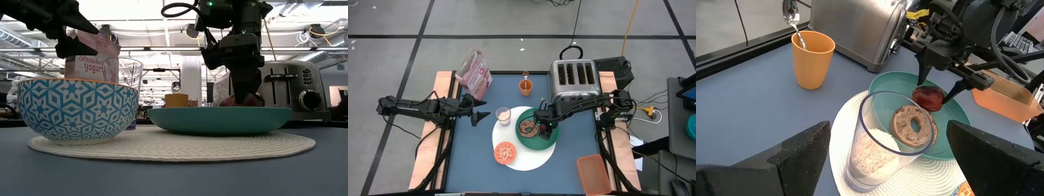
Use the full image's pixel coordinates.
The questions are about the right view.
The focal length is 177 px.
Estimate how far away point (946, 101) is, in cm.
40.2
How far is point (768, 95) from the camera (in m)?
0.34
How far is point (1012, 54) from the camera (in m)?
0.81
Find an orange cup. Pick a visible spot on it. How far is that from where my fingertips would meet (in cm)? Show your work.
Where the fingertips would meet: pixel (887, 130), depth ≈ 11.0 cm
Orange cup: pixel (811, 59), depth ≈ 32.1 cm
Forward = object depth - fingertip depth = 32.1 - 11.0 = 21.1 cm
Right of the fingertips ≈ -12.1 cm
Down from the fingertips ≈ -9.3 cm
Straight-line distance = sqrt(forward^2 + right^2 + down^2) = sqrt(21.1^2 + (-12.1)^2 + (-9.3)^2) = 26.0 cm
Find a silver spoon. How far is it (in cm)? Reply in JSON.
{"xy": [794, 20], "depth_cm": 32.0}
